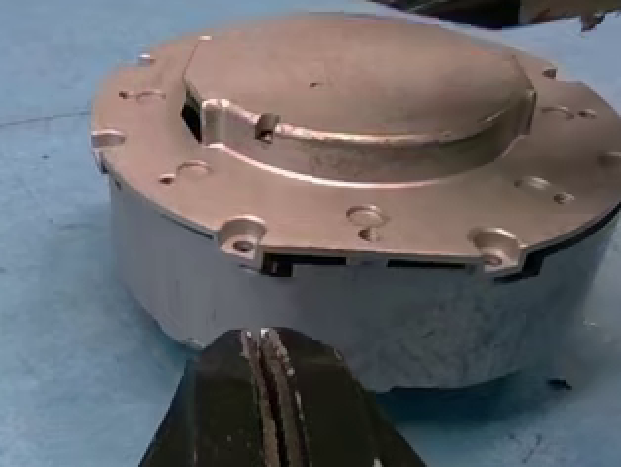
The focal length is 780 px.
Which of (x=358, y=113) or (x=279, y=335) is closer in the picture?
(x=279, y=335)

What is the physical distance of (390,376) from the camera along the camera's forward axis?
128 mm

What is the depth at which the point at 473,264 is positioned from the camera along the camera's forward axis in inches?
4.68

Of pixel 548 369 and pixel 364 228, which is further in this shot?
pixel 548 369

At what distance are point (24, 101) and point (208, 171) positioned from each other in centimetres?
12.4

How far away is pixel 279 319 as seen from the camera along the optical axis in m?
0.121

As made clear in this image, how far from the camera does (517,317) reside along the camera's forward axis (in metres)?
0.128

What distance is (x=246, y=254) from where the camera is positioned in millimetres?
114

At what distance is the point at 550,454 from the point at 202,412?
8.9cm

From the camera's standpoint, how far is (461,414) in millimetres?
148

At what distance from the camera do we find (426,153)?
0.430 feet

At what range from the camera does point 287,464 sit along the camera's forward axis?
70mm

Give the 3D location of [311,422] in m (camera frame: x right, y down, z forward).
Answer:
(0.000, 0.018, 0.074)

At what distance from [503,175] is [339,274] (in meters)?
0.037

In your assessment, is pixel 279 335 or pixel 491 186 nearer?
pixel 279 335

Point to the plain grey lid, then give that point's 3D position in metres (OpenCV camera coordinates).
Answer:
(362, 99), at (0.009, -0.023, 0.140)

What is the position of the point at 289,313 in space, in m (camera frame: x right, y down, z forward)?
(-0.003, 0.012, 0.120)

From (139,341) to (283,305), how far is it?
44 mm

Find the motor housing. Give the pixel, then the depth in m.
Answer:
(347, 301), 0.119 m
